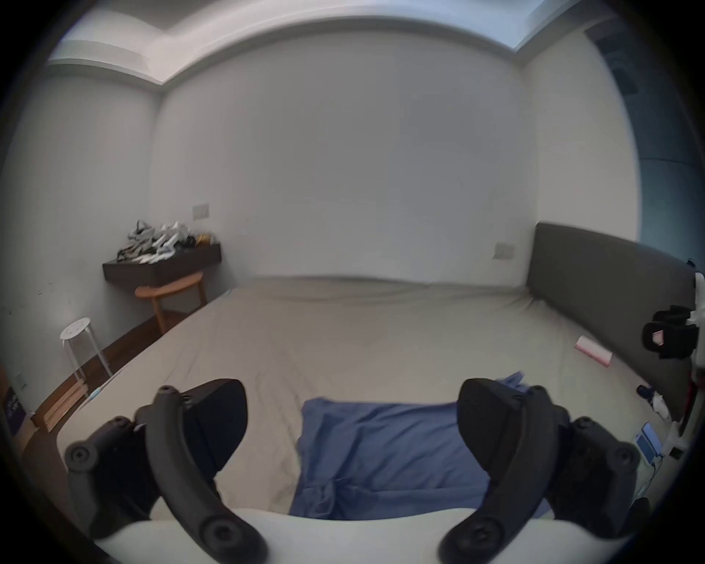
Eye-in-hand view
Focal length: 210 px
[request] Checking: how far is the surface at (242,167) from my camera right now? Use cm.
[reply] ~114.6 cm.
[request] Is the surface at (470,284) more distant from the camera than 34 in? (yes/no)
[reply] Yes.
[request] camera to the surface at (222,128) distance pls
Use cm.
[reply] ~104.2 cm.
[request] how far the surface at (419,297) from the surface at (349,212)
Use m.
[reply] ~0.640 m.
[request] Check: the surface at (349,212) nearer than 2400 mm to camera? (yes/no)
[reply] Yes.
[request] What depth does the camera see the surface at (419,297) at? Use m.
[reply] ~1.069 m.
